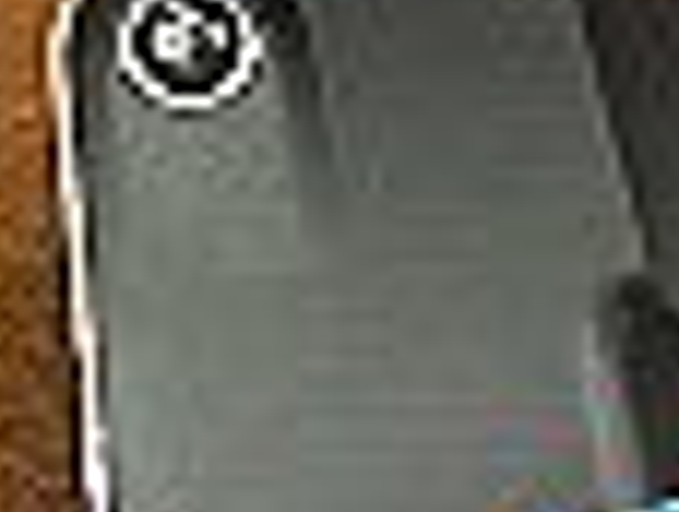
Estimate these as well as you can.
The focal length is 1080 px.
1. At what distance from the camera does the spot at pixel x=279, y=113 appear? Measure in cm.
approx. 46.1 cm
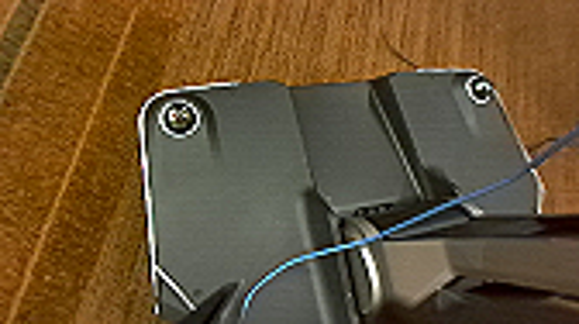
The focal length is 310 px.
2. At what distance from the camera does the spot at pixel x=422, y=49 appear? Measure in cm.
approx. 96.2 cm
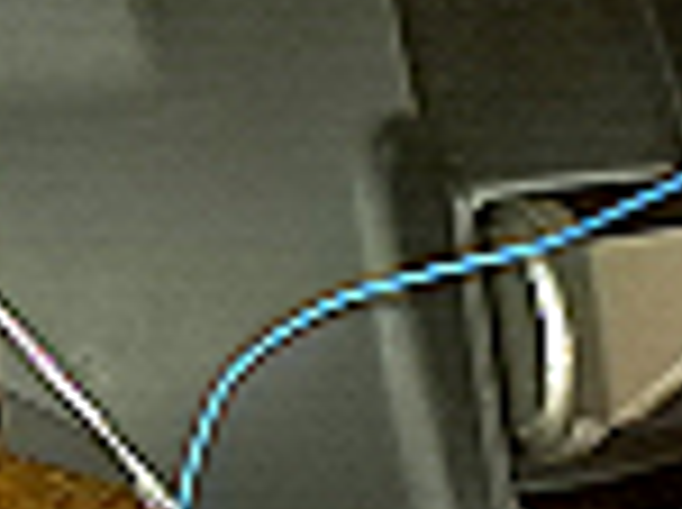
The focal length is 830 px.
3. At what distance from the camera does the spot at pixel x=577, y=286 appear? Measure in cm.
approx. 32.9 cm
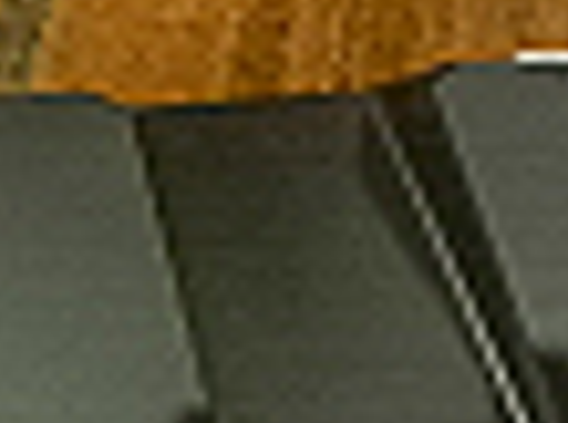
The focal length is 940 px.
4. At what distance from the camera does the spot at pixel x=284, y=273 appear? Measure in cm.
approx. 52.9 cm
